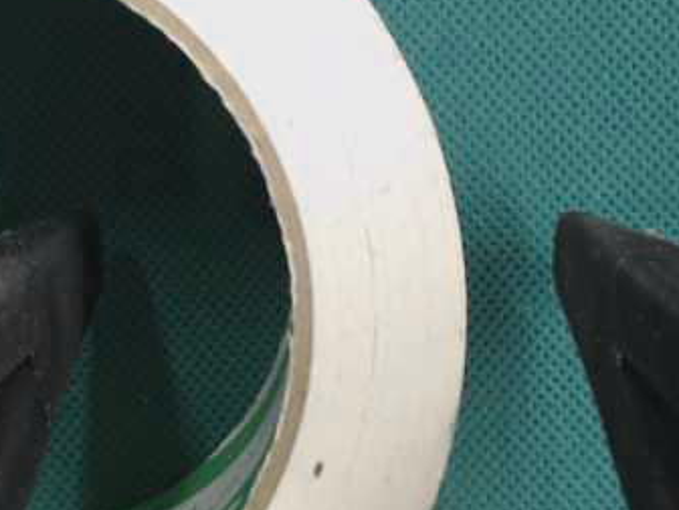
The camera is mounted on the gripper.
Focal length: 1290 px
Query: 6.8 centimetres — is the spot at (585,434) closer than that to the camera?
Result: no
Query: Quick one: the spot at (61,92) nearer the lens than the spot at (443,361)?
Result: no
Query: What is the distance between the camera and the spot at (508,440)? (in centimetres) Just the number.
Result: 17.0
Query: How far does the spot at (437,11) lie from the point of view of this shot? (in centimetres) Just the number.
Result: 16.4
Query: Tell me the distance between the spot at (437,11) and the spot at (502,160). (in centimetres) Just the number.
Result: 2.1
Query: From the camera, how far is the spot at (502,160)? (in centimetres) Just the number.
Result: 16.7
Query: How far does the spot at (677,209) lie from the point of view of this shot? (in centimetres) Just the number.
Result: 17.0
